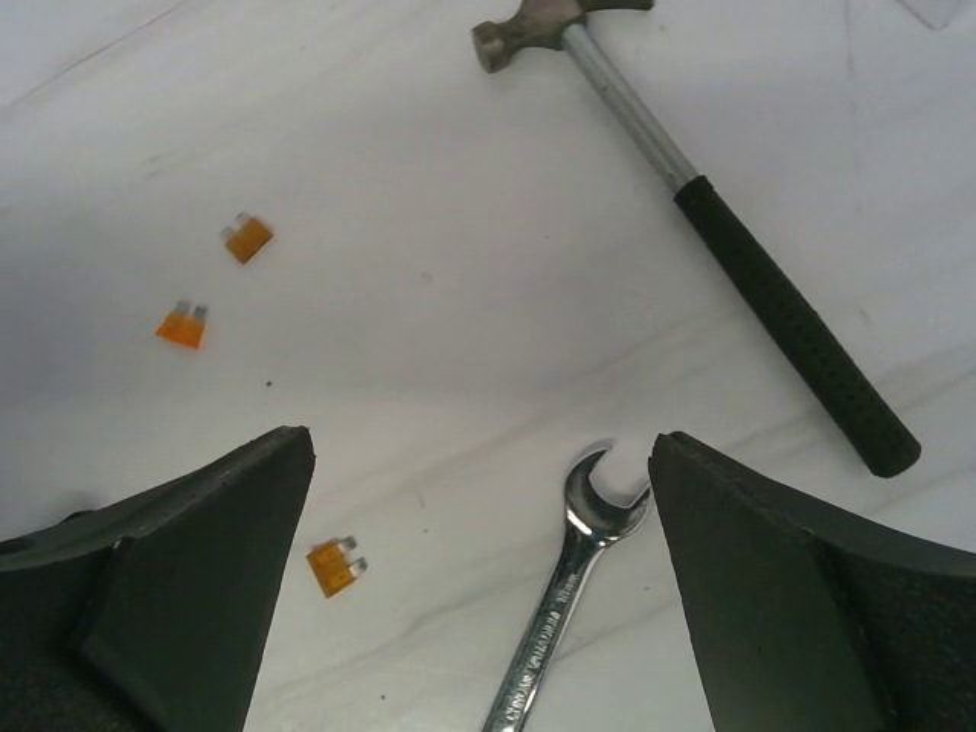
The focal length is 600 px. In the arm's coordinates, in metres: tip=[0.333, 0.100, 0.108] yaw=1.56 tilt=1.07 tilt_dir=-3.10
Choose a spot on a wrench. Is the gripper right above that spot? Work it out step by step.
Wrench: at (598, 525)
Going straight down, the gripper lands at: (501, 460)
Error right in the image ~ 0.038 m
Error up in the image ~ -0.026 m
Image right, in the arm's axes = (cos(yaw), sin(yaw)) = (cos(1.56), sin(1.56)) = (0.011, 1.000)
Image up, in the arm's axes = (-sin(yaw), cos(yaw)) = (-1.000, 0.011)
Move = error right * image right + error up * image up = 0.038 * (0.011, 1.000) + (-0.026) * (-1.000, 0.011) = (0.026, 0.038) m
New position = tip + move = (0.333, 0.100) + (0.026, 0.038) = (0.359, 0.138) m
Distance to move = sqrt(0.026**2 + 0.038**2) = 0.046 m
Lined up (within 0.02 m)? 0.046 >= 0.02, so no
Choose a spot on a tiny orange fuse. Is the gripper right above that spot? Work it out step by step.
Tiny orange fuse: at (180, 328)
Going straight down, the gripper lands at: (501, 460)
Error right in the image ~ -0.141 m
Error up in the image ~ 0.056 m
Image right, in the arm's axes = (cos(yaw), sin(yaw)) = (cos(1.56), sin(1.56)) = (0.011, 1.000)
Image up, in the arm's axes = (-sin(yaw), cos(yaw)) = (-1.000, 0.011)
Move = error right * image right + error up * image up = -0.141 * (0.011, 1.000) + 0.056 * (-1.000, 0.011) = (-0.058, -0.140) m
New position = tip + move = (0.333, 0.100) + (-0.058, -0.140) = (0.275, -0.040) m
Distance to move = sqrt((-0.058)**2 + (-0.140)**2) = 0.152 m
Lined up (within 0.02 m)? 0.152 >= 0.02, so no
